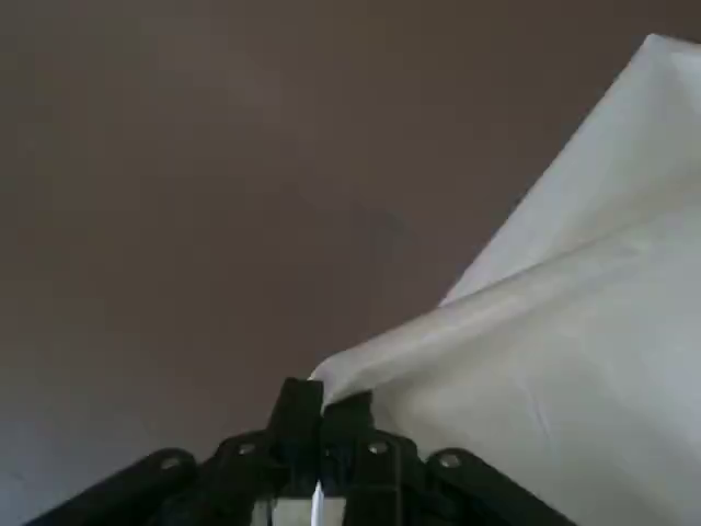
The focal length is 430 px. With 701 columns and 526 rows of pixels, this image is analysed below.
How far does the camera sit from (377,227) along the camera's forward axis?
227 millimetres

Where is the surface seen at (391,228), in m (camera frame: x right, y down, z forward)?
(0.020, -0.021, 0.223)

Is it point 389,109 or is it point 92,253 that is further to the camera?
point 92,253

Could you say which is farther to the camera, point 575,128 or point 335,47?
point 335,47

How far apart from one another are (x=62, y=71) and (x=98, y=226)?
0.609ft

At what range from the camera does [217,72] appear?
1.000 feet

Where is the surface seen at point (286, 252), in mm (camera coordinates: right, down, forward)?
(-38, -9, 242)

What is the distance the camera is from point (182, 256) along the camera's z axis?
0.892 feet

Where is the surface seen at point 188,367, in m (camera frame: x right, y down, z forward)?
(-0.097, 0.059, 0.249)

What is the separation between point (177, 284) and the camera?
267 mm

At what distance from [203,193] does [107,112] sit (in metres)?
0.145

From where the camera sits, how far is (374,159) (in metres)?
0.236

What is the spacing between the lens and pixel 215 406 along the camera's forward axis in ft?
0.771

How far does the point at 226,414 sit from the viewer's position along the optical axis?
231 mm

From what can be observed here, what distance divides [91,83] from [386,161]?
0.297 meters

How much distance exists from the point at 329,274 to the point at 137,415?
0.486 ft

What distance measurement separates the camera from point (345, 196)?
0.237 meters

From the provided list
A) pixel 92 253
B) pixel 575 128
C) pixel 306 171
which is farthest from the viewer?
pixel 92 253

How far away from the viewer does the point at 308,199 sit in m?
0.245

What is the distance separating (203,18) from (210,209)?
6.65 inches

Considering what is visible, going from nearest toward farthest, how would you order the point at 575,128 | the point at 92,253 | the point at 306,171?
the point at 575,128
the point at 306,171
the point at 92,253

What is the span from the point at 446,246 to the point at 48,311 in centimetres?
29.2

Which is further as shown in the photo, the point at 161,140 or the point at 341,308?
the point at 161,140
